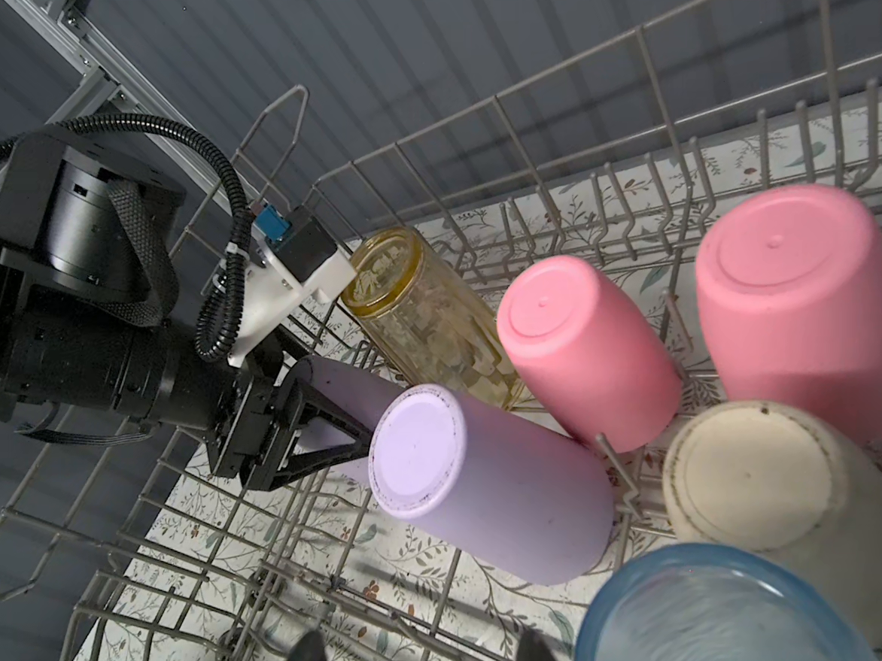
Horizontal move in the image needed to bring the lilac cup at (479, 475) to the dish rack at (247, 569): left.
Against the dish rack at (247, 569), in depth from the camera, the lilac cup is closer.
